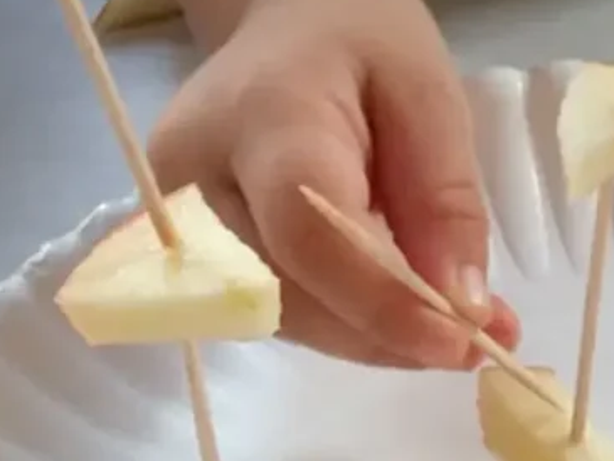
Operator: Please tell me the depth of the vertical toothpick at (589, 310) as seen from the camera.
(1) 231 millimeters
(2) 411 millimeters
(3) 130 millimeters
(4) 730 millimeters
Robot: (2) 411 millimeters
